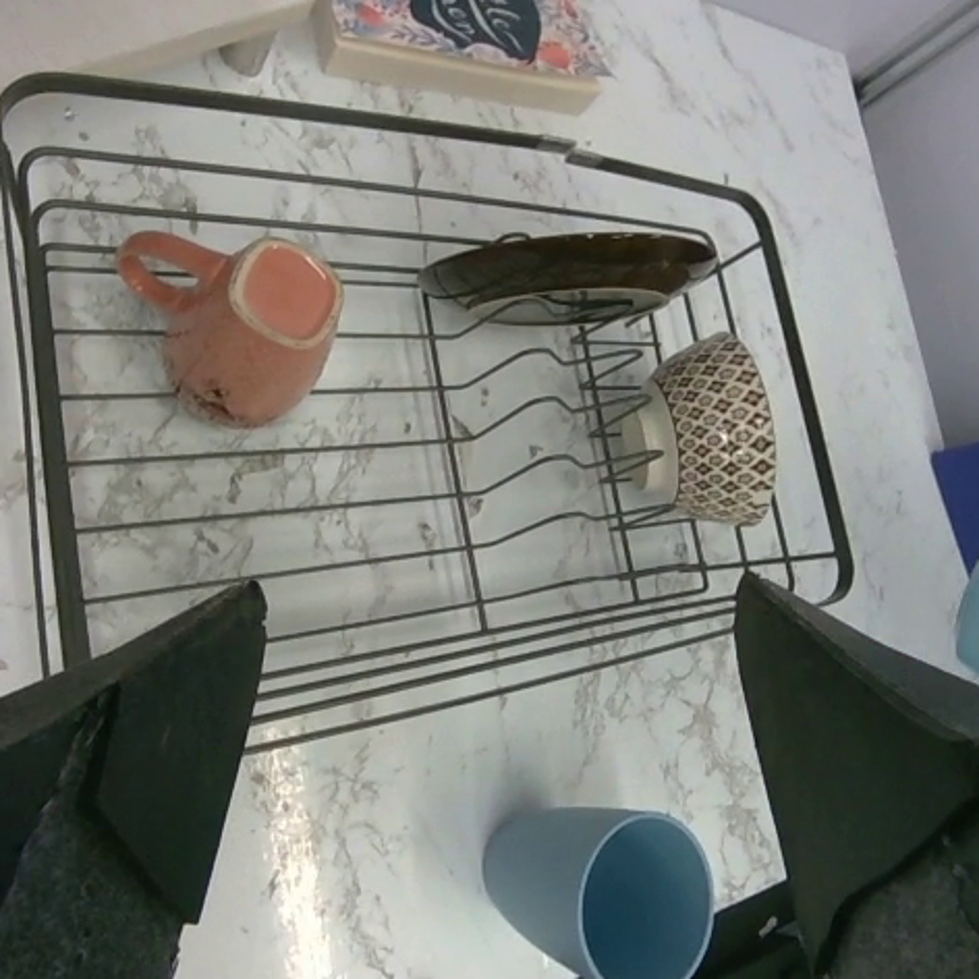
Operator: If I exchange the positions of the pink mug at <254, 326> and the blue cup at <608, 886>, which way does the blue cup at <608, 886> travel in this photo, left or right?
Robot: left
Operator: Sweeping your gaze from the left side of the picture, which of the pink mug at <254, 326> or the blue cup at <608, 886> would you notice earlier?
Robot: the pink mug
